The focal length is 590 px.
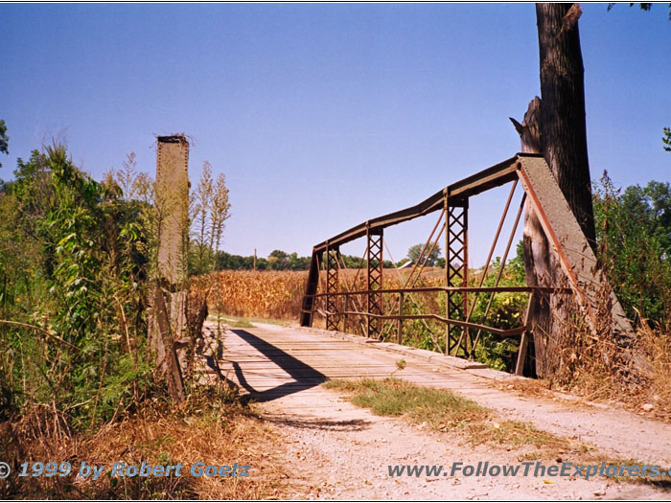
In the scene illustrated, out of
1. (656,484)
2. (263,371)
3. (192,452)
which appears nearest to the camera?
(656,484)

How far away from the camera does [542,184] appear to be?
6293 millimetres

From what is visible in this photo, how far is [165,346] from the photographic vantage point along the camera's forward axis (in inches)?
161

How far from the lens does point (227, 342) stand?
33.2ft

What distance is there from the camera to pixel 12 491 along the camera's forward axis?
2.75m

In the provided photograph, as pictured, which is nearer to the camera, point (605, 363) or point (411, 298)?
point (605, 363)

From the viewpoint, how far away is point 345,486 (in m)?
2.99

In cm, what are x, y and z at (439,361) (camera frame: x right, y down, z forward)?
(133, 141, 749)

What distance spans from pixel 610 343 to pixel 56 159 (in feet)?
14.4

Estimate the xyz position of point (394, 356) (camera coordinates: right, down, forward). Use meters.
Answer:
(0.86, 1.54, 8.57)

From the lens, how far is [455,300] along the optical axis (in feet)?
30.3

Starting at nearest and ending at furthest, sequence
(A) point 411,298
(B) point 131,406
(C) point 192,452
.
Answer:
(C) point 192,452 → (B) point 131,406 → (A) point 411,298

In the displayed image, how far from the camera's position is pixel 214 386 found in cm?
438

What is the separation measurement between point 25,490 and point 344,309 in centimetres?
1024

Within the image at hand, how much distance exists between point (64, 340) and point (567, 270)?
4162mm

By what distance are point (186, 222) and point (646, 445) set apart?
3233 millimetres

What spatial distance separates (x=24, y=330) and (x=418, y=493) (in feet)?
8.31

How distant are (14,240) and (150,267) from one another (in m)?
0.99

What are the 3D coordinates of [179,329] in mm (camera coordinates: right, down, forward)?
(-1096, 547, 4189)

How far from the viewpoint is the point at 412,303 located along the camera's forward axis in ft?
38.5

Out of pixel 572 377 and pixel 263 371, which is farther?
pixel 263 371

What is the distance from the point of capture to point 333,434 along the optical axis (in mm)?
4034

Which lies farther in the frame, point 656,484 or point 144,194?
point 144,194
